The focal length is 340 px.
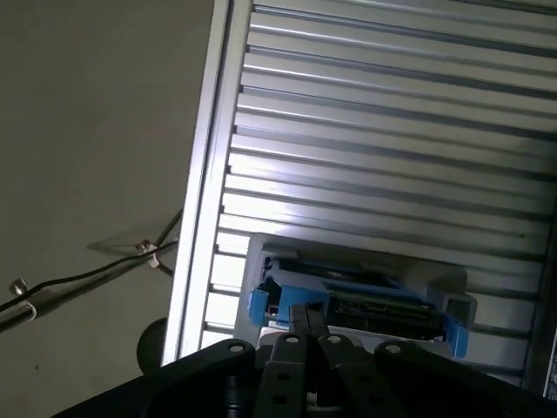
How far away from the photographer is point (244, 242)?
34.1 centimetres

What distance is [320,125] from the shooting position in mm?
336

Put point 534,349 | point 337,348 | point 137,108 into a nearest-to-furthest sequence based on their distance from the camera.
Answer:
point 337,348, point 534,349, point 137,108

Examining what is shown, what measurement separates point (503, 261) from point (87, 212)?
1.226 meters

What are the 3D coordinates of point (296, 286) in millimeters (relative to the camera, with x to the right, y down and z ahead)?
(9, 41, 184)

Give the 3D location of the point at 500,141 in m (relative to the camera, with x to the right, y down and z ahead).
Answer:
(0.218, -0.068, 0.333)

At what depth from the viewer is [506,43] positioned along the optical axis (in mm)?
329

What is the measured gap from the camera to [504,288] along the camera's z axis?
1.108 ft

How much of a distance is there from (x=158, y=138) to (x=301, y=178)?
966mm

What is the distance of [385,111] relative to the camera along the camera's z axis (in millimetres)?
334

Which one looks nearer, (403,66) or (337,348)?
(337,348)

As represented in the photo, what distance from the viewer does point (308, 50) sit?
33.4 centimetres

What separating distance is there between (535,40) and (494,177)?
13.7 cm

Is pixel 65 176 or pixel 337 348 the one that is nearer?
pixel 337 348

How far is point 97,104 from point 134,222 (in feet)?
1.398

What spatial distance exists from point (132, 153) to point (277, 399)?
1.234 m

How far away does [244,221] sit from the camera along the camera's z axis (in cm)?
34.1

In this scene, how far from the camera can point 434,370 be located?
8.9 cm

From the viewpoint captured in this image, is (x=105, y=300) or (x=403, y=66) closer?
(x=403, y=66)

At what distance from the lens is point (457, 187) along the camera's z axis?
335 mm

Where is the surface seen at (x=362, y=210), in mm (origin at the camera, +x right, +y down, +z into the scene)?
(82, -1, 338)

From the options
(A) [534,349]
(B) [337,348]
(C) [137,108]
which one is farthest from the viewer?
(C) [137,108]

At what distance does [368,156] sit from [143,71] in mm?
1089
